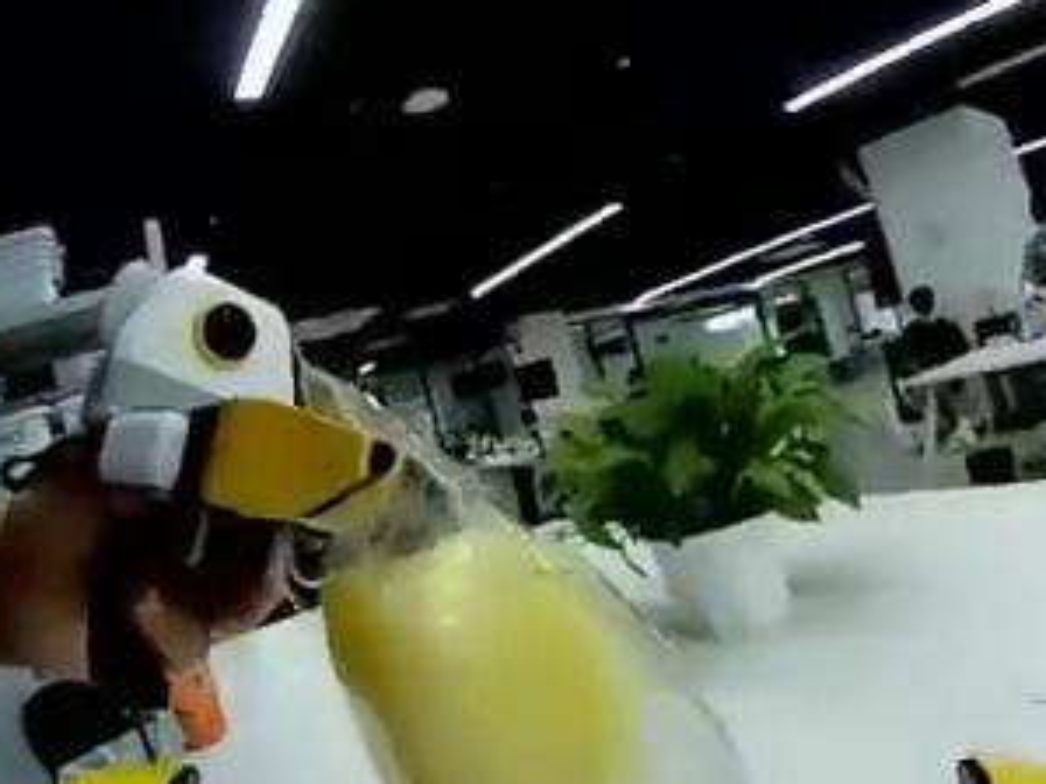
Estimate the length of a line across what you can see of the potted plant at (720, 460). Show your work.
Real size ≈ 26.8 cm
Opposite edges: (655, 546), (800, 357)
Size in the image = √((800 - 655)² + (546 - 357)²) = 238 px
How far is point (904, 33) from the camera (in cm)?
334.1
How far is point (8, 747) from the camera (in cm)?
99.0
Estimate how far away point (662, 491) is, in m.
0.79
